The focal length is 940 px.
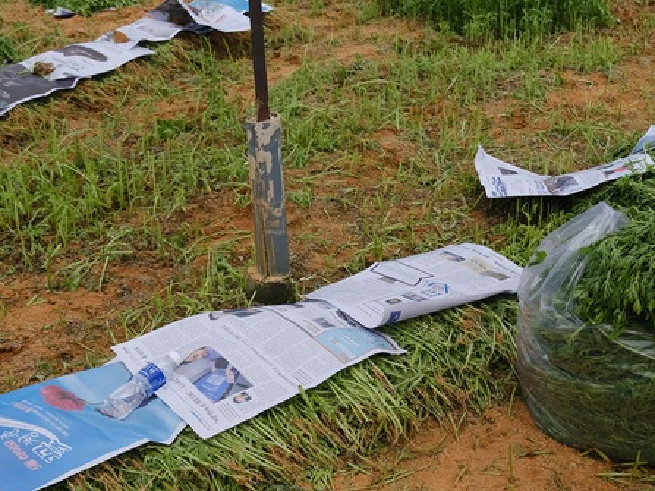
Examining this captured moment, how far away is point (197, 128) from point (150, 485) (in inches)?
102

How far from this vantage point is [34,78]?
198 inches

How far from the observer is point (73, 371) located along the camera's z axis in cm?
295

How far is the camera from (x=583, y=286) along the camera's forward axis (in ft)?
7.94

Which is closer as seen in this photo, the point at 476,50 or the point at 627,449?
the point at 627,449

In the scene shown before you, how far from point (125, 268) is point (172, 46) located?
2.43 m

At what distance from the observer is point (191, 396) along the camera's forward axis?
268 centimetres

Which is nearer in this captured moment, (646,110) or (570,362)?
(570,362)

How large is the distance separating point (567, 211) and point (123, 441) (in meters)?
2.02

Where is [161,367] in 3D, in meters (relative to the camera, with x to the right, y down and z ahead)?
(-0.48, 0.36, 2.75)

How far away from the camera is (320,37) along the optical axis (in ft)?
20.0

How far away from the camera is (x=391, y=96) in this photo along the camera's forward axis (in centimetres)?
495

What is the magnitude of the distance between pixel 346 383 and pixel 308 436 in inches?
8.6

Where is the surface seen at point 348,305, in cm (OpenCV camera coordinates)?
(7, 20, 303)

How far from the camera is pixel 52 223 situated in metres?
3.82

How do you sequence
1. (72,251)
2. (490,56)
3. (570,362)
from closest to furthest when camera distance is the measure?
(570,362) < (72,251) < (490,56)

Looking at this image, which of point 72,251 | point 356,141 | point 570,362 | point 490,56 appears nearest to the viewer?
point 570,362

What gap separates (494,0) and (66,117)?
266cm

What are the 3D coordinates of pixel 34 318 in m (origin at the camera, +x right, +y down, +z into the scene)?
(-0.99, 0.26, 3.27)

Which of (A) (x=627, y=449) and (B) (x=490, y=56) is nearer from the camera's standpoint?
(A) (x=627, y=449)

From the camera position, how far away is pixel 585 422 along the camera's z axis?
2.52m

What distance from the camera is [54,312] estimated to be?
130 inches

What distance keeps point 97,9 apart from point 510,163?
12.0 feet
